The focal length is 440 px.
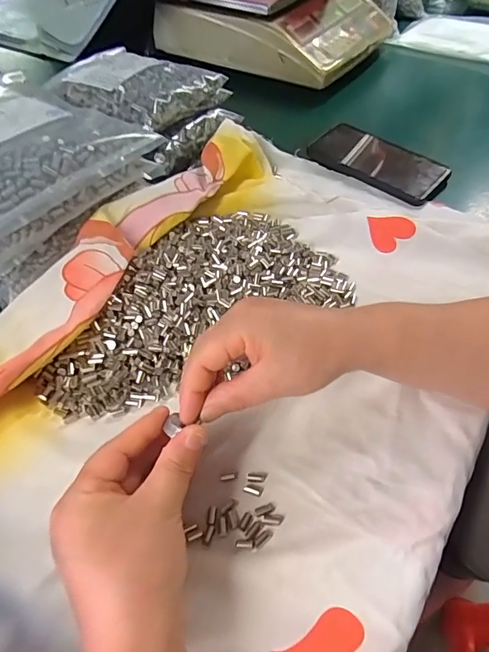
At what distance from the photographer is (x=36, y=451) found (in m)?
0.325

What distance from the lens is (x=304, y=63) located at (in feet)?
2.093

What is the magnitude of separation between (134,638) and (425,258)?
373 mm

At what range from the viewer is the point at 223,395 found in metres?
0.267

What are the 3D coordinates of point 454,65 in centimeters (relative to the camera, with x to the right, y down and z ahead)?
(35.8, -44.3, 73.1)

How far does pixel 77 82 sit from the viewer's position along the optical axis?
504mm

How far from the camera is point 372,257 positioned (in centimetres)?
43.3

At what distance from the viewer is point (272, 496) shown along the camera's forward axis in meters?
0.290

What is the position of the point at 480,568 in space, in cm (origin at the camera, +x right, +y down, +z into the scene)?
(26.8, 27.6, 47.4)

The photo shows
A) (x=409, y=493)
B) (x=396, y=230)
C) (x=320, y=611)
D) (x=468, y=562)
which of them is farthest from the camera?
(x=468, y=562)

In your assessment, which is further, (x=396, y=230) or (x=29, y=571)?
(x=396, y=230)

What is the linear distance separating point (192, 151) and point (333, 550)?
434mm

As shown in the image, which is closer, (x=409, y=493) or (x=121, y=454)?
(x=121, y=454)

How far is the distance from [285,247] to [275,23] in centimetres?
40.5

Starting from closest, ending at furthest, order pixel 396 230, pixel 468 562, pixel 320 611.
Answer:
pixel 320 611 < pixel 396 230 < pixel 468 562

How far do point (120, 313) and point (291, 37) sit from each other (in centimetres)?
50.2

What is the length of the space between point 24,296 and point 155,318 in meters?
0.107

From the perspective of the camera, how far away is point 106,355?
0.364 meters

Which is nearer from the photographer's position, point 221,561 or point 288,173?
point 221,561

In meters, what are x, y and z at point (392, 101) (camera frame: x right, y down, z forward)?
(0.232, -0.348, 0.677)

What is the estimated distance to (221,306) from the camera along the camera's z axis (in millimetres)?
381

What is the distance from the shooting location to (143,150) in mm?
429

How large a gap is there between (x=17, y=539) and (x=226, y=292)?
0.751ft
